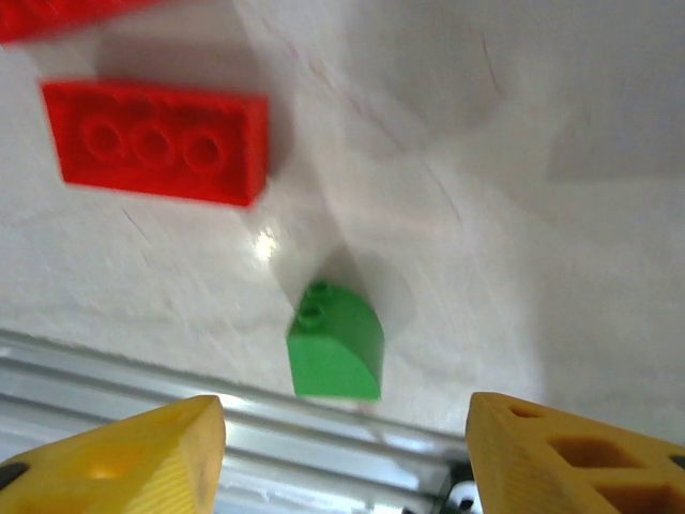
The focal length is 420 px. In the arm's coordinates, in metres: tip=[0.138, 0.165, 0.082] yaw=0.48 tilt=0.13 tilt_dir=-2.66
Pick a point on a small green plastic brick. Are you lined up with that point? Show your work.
Small green plastic brick: pixel (336, 342)
Going straight down, the gripper lands at: (368, 264)
Offset right in the picture ≈ -0.009 m
Offset up in the picture ≈ -0.015 m
Picture right, in the arm's axes = (cos(yaw), sin(yaw)) = (cos(0.48), sin(0.48)) = (0.887, 0.462)
Picture up, in the arm's axes = (-sin(yaw), cos(yaw)) = (-0.462, 0.887)
Move = offset right · picture right + offset up · picture up = -0.009 · (0.887, 0.462) + (-0.015) · (-0.462, 0.887) = (-0.001, -0.017) m
Target = tip + move = (0.138, 0.165) + (-0.001, -0.017) = (0.137, 0.148) m
Distance to move = √((-0.001)² + (-0.017)²) = 0.017 m
Lined up (within 0.02 m)? 0.017 < 0.02, so yes
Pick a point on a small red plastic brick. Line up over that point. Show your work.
Small red plastic brick: pixel (151, 139)
Going straight down, the gripper lands at: (368, 264)
Offset right in the picture ≈ -0.065 m
Offset up in the picture ≈ 0.050 m
Picture right, in the arm's axes = (cos(yaw), sin(yaw)) = (cos(0.48), sin(0.48)) = (0.887, 0.462)
Picture up, in the arm's axes = (-sin(yaw), cos(yaw)) = (-0.462, 0.887)
Move = offset right · picture right + offset up · picture up = -0.065 · (0.887, 0.462) + 0.050 · (-0.462, 0.887) = (-0.081, 0.014) m
Target = tip + move = (0.138, 0.165) + (-0.081, 0.014) = (0.057, 0.179) m
Distance to move = √((-0.081)² + 0.014²) = 0.082 m
Lined up to begin with (within 0.02 m)? 0.082 ≥ 0.02, so no
